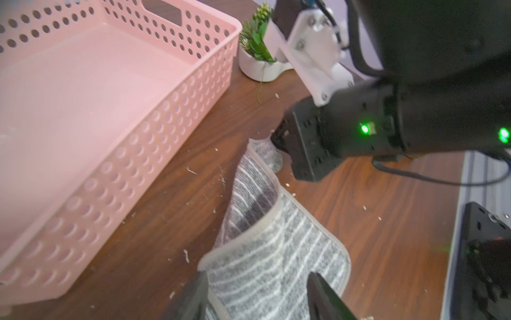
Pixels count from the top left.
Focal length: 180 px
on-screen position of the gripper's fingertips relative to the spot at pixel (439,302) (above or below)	above
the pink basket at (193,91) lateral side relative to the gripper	left
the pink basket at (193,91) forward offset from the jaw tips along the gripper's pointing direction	147mm
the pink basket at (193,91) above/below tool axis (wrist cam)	up 67mm
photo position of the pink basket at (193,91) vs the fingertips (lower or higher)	higher
